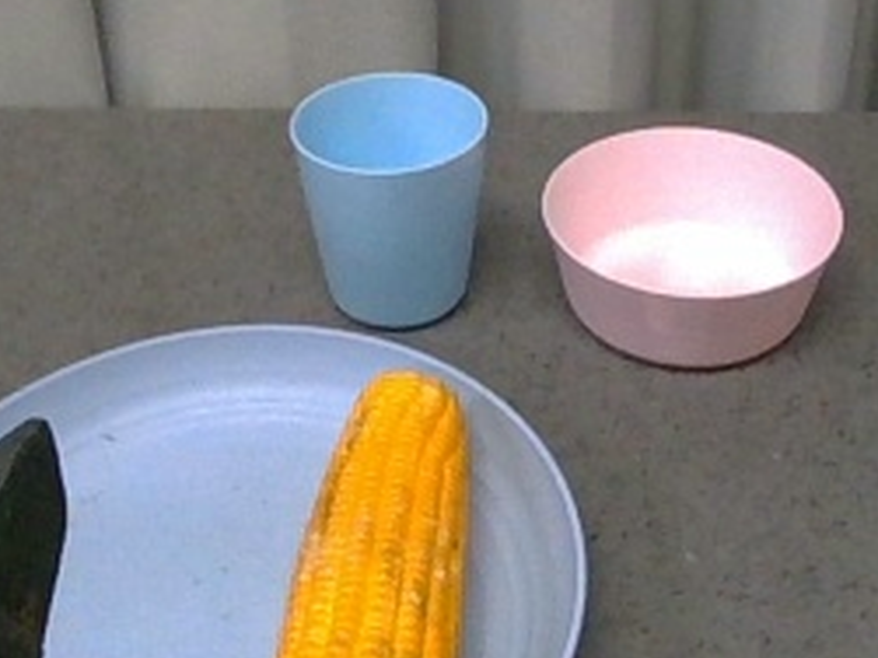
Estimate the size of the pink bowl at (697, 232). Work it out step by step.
Real size ≈ 11.2 cm
Edge pixels: (557, 246), (834, 246)
Apparent size = 834 − 557 = 277 px
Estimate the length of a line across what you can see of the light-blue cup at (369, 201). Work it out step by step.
Real size ≈ 6.6 cm
Edge pixels: (306, 201), (477, 201)
Apparent size = 477 − 306 = 171 px
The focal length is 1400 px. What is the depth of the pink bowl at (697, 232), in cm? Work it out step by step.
Depth = focal length × real size / apparent size = 1400 × 11.2 / 277 = 56.6 cm
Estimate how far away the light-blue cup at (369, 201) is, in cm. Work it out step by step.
Depth = focal length × real size / apparent size = 1400 × 6.6 / 171 = 54.0 cm
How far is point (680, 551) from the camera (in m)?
0.46
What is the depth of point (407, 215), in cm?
52.7
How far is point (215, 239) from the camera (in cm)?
62.0
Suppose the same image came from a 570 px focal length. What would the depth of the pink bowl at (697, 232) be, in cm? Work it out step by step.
Depth = focal length × real size / apparent size = 570 × 11.2 / 277 = 23.0 cm
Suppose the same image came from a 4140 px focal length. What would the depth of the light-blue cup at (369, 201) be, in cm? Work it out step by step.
Depth = focal length × real size / apparent size = 4140 × 6.6 / 171 = 159.8 cm
